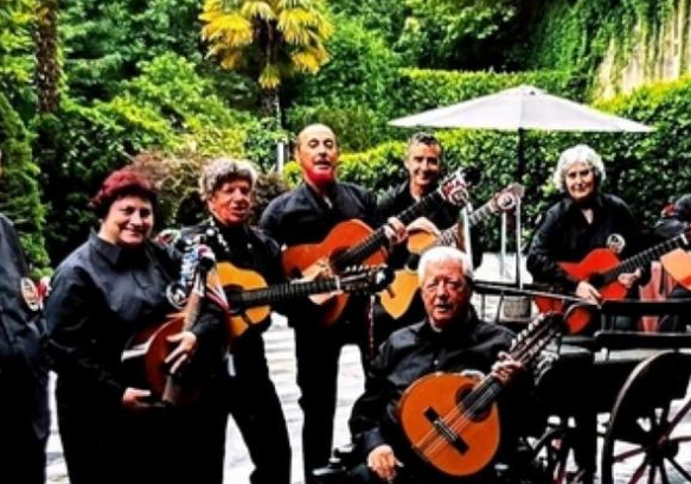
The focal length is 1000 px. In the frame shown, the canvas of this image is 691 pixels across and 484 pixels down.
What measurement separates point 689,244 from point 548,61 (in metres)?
23.2

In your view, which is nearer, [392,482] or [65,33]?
[392,482]

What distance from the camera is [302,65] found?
27012mm

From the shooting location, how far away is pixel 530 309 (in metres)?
5.59

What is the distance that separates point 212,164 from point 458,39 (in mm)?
27231

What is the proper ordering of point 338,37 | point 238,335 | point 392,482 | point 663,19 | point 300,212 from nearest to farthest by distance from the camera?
point 392,482
point 238,335
point 300,212
point 663,19
point 338,37

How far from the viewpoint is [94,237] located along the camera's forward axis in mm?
3742

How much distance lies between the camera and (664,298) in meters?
5.50

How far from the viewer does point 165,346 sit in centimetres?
365

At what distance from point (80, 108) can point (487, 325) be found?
18.2 metres

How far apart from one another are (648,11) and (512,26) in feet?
28.5

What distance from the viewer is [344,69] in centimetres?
3091

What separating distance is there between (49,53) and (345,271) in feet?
56.0

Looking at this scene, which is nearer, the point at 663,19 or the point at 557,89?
the point at 663,19

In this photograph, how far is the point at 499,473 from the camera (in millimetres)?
3161

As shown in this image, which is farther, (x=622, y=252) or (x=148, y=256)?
(x=622, y=252)

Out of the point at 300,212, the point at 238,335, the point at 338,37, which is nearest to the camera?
the point at 238,335

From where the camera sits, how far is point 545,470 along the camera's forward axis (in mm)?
3726

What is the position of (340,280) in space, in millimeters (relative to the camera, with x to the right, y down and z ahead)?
(-17, 168, 4408)

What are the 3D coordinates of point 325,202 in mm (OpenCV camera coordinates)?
(-97, -203, 5112)

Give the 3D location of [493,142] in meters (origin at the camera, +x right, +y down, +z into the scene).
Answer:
(2.36, -1.58, 15.73)

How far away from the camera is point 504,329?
3.69m

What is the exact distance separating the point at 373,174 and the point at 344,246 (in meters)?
13.5
